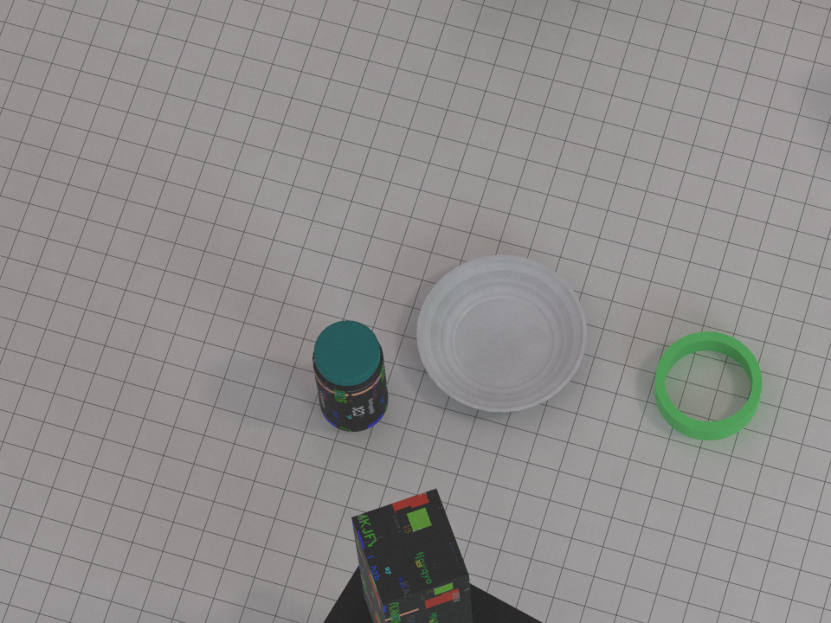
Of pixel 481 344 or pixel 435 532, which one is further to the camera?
pixel 481 344

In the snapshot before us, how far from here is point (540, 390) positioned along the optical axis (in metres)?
3.006

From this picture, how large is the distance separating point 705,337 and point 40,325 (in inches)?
23.13

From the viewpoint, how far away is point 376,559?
2.620 m

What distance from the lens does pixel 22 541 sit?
2.987m

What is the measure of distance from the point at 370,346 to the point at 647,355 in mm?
269

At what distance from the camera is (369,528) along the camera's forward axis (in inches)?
103.55

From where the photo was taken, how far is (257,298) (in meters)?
3.068

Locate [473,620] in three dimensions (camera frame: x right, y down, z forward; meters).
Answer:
(0.047, 0.250, 2.801)

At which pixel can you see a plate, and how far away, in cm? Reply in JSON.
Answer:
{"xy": [501, 333], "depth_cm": 304.2}

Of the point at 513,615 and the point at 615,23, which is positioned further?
the point at 615,23

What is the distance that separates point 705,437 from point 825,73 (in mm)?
374

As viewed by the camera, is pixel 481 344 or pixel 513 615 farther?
pixel 481 344

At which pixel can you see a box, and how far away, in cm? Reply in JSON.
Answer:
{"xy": [412, 563], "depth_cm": 261.8}

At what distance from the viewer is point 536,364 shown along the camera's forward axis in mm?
3029

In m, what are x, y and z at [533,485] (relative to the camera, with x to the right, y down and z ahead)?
(0.102, 0.151, 2.990)

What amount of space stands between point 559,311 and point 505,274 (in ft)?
0.191

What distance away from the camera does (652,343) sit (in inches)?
119.57

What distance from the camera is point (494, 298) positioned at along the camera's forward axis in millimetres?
3055
